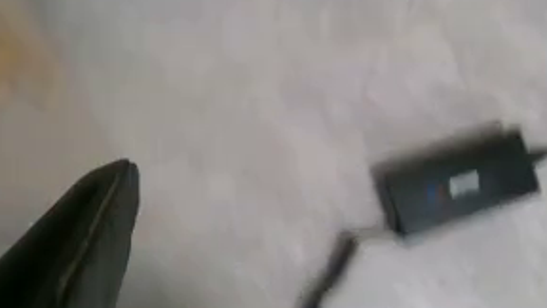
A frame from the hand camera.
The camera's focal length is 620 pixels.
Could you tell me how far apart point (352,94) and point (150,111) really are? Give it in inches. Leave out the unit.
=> 10.4
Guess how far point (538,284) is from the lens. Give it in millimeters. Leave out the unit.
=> 832
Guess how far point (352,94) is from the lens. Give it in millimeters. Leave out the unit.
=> 840
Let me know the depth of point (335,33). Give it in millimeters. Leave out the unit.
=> 845
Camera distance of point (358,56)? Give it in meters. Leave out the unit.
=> 0.846
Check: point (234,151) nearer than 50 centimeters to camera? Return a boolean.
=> false
